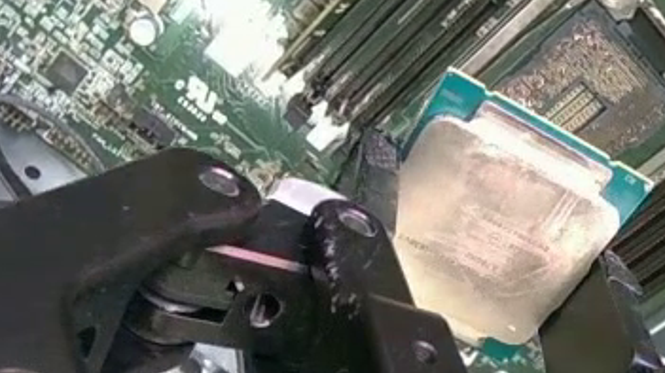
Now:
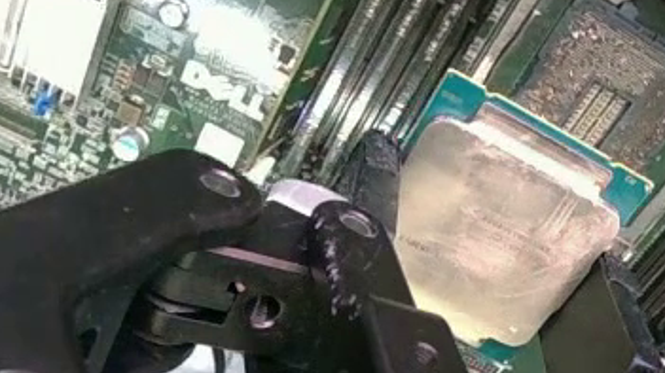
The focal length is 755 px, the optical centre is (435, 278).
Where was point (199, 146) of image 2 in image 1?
[209, 52]
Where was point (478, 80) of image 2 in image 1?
[482, 54]
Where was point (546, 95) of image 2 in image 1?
[537, 83]
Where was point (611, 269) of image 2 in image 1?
on the gripper
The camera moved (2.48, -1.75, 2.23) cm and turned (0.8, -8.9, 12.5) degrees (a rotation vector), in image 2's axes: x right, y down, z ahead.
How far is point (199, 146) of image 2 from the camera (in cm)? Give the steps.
Match in image 1: (209, 52)
Lens distortion: small
Corrected for the turn = (209, 52) rotated by (-0.8, 8.9, -12.5) degrees = (292, 111)
Shift in x = 292 - 199 = 93 px
Pixels from centre = 292 - 435 = -143 px
Depth = (focal length * move right - pixels from centre * move ahead) / shift = (755 * 2.48 - (-143) * 2.23) / 93 = (1872.4 - (-318.89)) / 93 = 2191.29 / 93 = 23.6 cm
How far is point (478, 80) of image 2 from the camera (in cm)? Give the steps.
Match in image 1: (482, 54)
Lens distortion: small
Corrected for the turn = (482, 54) rotated by (-0.8, 8.9, -12.5) degrees = (551, 44)
Shift in x = 551 - 478 = 73 px
Pixels from centre = 551 - 435 = 116 px
Depth = (focal length * move right - pixels from centre * move ahead) / shift = (755 * 2.48 - 116 * 2.23) / 73 = (1872.4 - 258.68) / 73 = 1613.72 / 73 = 22.1 cm
